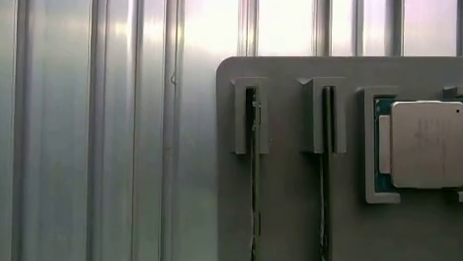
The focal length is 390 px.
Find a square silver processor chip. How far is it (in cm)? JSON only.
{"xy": [429, 149], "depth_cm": 19.0}
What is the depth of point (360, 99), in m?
0.197
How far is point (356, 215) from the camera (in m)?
0.202
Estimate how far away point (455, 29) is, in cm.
21.2
